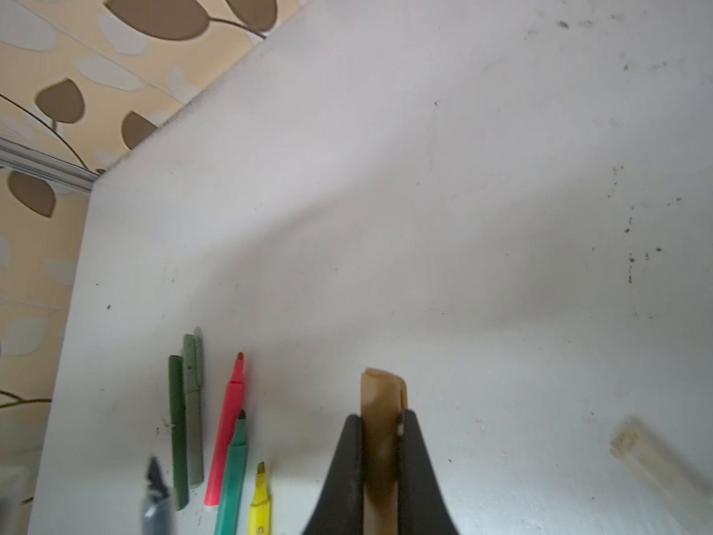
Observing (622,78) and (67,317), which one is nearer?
(622,78)

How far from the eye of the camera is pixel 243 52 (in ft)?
1.482

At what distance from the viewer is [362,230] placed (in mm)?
255

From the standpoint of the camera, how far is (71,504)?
1.377ft

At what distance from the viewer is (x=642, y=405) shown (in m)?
0.140

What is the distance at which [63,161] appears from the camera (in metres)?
0.635

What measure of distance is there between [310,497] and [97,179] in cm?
75.9

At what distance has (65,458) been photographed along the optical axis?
0.453 meters

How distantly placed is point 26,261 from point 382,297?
707 millimetres

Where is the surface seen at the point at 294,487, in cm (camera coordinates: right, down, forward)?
(-4.7, 16.0, 24.1)

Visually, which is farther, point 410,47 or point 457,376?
point 410,47

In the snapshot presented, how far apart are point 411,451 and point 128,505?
1.411 feet

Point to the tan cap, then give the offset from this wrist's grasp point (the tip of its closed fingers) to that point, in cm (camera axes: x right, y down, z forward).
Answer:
(381, 389), offset (0.1, -1.4, -0.5)

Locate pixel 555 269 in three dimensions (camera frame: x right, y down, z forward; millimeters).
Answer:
(120, 1, 172)

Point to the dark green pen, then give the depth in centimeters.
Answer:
[177,430], 32.2 centimeters

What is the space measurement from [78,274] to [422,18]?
2.223ft

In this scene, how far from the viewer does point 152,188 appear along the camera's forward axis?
0.495 metres

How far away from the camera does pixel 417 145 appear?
9.54 inches

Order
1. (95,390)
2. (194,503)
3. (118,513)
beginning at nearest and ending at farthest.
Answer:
(194,503) < (118,513) < (95,390)
